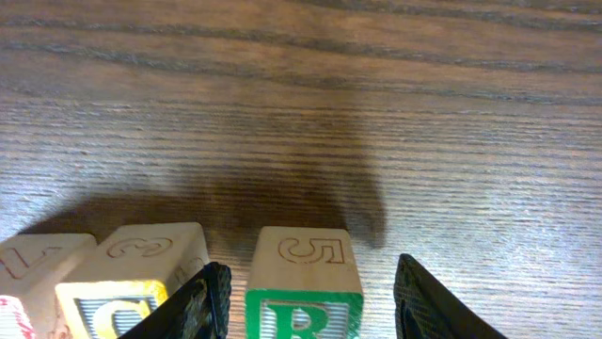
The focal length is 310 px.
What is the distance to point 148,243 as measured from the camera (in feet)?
0.310

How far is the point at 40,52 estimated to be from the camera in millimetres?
88

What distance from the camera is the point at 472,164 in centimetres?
9.6

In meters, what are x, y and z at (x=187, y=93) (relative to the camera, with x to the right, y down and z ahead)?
(-0.034, -0.023, 0.091)

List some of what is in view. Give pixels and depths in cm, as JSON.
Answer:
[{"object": "wooden table", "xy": [376, 113], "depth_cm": 9.1}]

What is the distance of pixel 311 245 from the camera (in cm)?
9.4

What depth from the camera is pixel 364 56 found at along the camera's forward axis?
8.6 cm

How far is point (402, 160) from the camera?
96 millimetres

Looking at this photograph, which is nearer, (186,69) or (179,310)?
(179,310)

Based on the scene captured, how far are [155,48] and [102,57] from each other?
1.6 cm

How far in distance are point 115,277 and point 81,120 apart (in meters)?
0.050

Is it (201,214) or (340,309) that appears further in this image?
(201,214)

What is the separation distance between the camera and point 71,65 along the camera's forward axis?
8.9 centimetres

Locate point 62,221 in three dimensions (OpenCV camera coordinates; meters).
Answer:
(-0.084, 0.018, 0.106)

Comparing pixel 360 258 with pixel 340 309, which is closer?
pixel 340 309

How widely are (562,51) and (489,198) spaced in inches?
1.82

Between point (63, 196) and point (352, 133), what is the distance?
0.325 feet

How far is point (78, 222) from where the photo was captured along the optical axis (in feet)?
0.348
